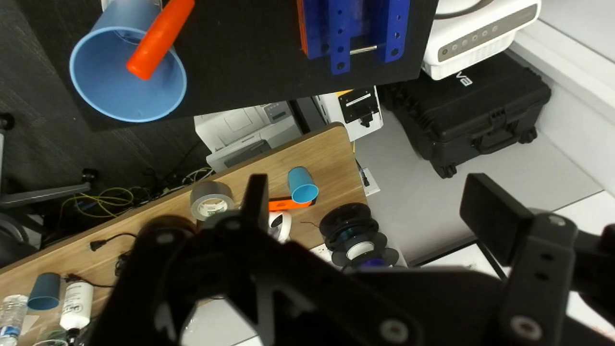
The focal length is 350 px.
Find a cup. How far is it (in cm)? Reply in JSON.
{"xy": [304, 190], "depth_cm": 103.1}
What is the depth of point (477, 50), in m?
1.41
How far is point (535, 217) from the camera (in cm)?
11.4
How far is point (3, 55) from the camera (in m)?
1.39
